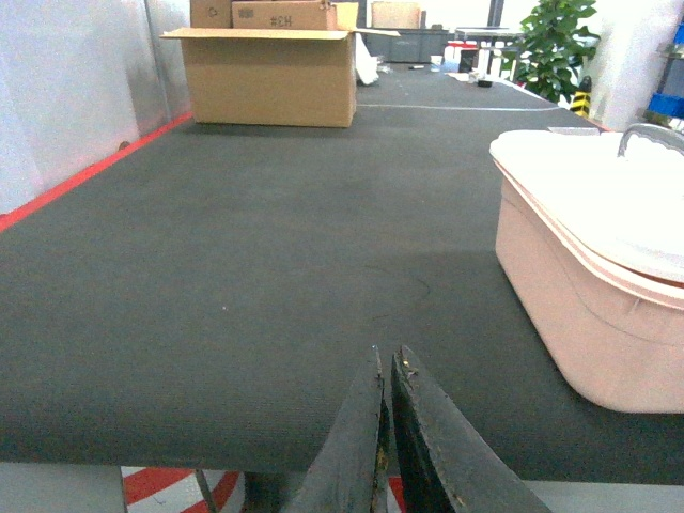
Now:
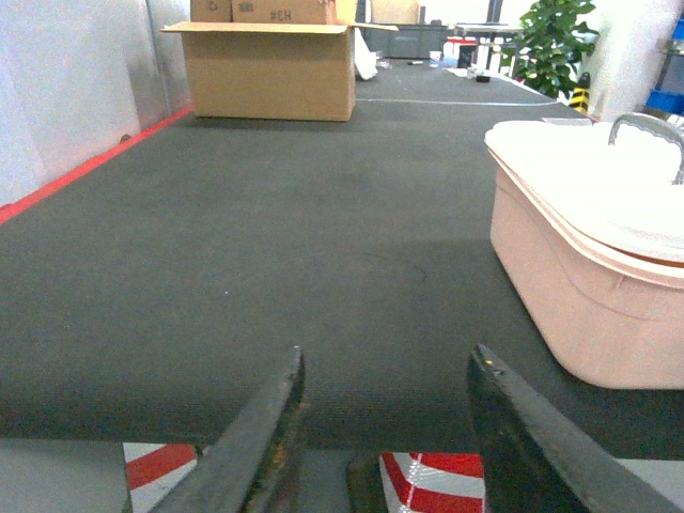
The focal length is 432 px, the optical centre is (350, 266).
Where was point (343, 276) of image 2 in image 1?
[344, 290]
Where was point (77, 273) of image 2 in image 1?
[72, 286]
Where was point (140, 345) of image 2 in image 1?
[135, 364]
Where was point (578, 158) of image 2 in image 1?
[588, 171]
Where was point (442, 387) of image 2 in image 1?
hidden
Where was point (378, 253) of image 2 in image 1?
[381, 266]
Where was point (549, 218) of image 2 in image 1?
[559, 235]
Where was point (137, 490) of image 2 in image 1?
[134, 505]
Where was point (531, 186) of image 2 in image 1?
[540, 201]
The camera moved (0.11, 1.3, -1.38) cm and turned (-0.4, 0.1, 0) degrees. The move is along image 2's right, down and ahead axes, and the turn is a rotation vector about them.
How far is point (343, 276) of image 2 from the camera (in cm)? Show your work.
Match in image 1: (344, 290)
Lens distortion: small
With the camera's turn undone = (344, 290) rotated by (0.4, -0.1, 0) degrees = (343, 287)
Parallax in y = 287 - 276 = 11 px
Pixels from centre = 287 - 266 = 21 px
Depth = (focal length * move down - pixels from centre * move ahead) / parallax = (432 * 1.3 - 21 * (-1.38)) / 11 = (561.6 - (-28.98)) / 11 = 590.58 / 11 = 53.7 cm
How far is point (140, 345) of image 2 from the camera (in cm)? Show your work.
Match in image 1: (135, 364)
Lens distortion: small
With the camera's turn undone = (135, 364) rotated by (0.4, -0.1, 0) degrees = (134, 361)
Parallax in y = 361 - 345 = 16 px
Pixels from centre = 361 - 266 = 95 px
Depth = (focal length * move down - pixels from centre * move ahead) / parallax = (432 * 1.3 - 95 * (-1.38)) / 16 = (561.6 - (-131.1)) / 16 = 692.7 / 16 = 43.3 cm
